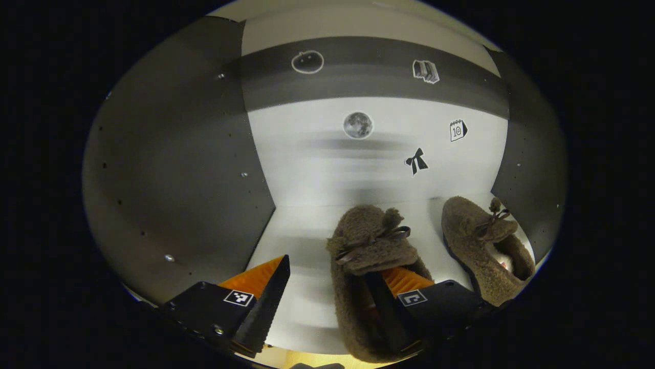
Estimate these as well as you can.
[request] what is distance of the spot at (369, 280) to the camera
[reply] 10.0 centimetres.
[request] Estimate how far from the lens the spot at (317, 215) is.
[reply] 26.2 centimetres.
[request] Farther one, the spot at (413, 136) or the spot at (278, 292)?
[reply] The spot at (413, 136).
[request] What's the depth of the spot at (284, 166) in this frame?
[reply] 23.8 centimetres.
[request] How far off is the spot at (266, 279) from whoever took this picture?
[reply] 9.5 centimetres.
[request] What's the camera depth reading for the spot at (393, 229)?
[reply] 12.4 centimetres.
